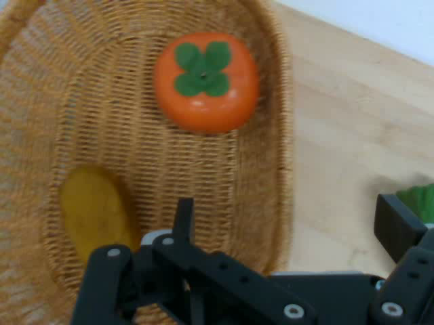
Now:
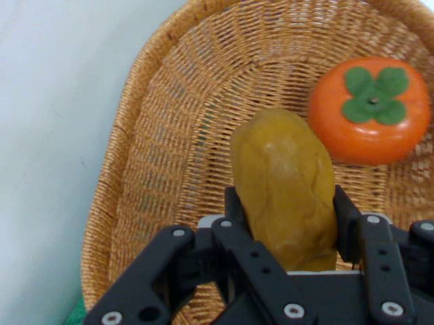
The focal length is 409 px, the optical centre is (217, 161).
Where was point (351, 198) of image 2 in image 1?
[207, 164]
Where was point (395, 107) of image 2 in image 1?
[221, 80]
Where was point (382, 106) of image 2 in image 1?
[210, 79]
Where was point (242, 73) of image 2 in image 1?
[104, 50]
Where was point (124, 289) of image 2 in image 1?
on the gripper
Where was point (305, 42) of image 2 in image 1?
[161, 17]
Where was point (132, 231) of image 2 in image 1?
[1, 212]
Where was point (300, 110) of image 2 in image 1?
hidden
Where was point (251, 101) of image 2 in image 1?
[114, 78]
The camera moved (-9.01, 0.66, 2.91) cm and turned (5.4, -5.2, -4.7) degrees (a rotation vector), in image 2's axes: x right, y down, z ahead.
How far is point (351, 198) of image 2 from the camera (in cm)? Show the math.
Match in image 1: (207, 164)
Lens distortion: small
Corrected for the turn = (207, 164) rotated by (-5.4, 5.2, 4.7) degrees = (242, 203)
Disparity in x = 242 − 351 = -109 px
Pixels from centre = 242 − 217 = 25 px
Depth = (focal length × move right − pixels from centre × move ahead) / disparity = (409 × (-9.01) − 25 × 2.91) / (-109) = (-3685.09 − 72.75) / (-109) = -3757.84 / (-109) = 34.5 cm
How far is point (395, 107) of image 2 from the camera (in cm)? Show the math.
Match in image 1: (221, 80)
Lens distortion: small
Corrected for the turn = (221, 80) rotated by (-5.4, 5.2, 4.7) degrees = (263, 121)
Disparity in x = 263 − 395 = -132 px
Pixels from centre = 263 − 217 = 46 px
Depth = (focal length × move right − pixels from centre × move ahead) / disparity = (409 × (-9.01) − 46 × 2.91) / (-132) = (-3685.09 − 133.86) / (-132) = -3818.95 / (-132) = 28.9 cm
